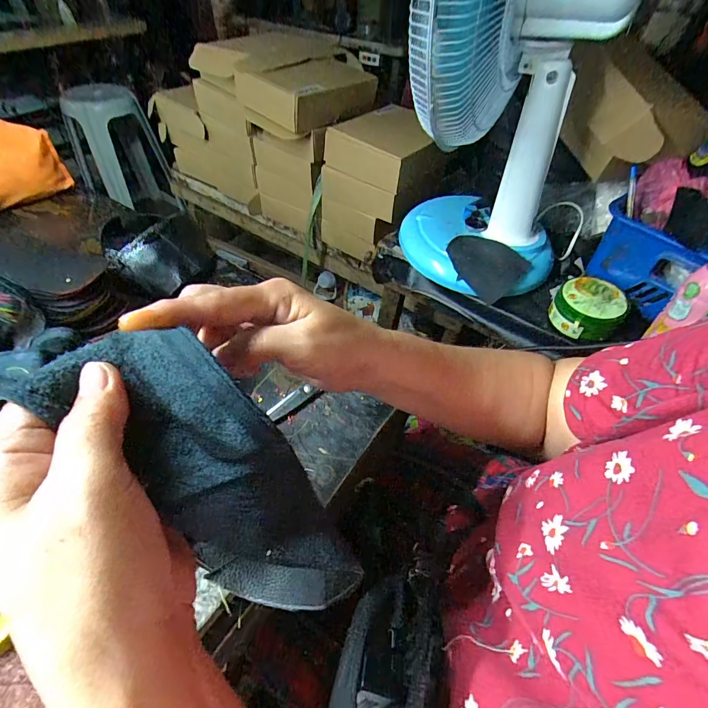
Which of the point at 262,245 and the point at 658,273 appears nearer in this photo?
the point at 658,273

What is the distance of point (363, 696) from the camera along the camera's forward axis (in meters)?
0.31

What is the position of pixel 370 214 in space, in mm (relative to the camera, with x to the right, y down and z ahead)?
(39, -332, 907)

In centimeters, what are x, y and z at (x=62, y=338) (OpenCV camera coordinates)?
(-28.1, -1.5, 36.8)

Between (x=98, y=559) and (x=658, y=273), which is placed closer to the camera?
(x=98, y=559)

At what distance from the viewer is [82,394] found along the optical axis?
15.4 centimetres

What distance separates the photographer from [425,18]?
411 millimetres

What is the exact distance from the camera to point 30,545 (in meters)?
0.12

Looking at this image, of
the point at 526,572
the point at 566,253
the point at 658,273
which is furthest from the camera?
the point at 566,253

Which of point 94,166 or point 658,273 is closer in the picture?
point 658,273

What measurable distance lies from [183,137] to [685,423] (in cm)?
146.0

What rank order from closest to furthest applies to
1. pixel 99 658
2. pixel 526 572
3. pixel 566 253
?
pixel 99 658, pixel 526 572, pixel 566 253

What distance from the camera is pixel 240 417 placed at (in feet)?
0.57

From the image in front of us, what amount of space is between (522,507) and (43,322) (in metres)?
0.48

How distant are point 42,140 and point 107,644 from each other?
32.92 inches

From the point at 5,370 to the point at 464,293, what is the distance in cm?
62.4

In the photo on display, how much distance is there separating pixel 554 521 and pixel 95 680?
8.86 inches

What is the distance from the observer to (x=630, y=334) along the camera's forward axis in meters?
0.63

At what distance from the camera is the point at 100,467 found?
13.3 cm

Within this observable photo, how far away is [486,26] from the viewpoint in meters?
0.41

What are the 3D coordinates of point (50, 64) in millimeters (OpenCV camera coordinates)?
(-1479, -1413, 1864)

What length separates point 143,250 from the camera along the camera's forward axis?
0.49m

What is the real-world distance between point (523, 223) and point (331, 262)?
55.0 cm
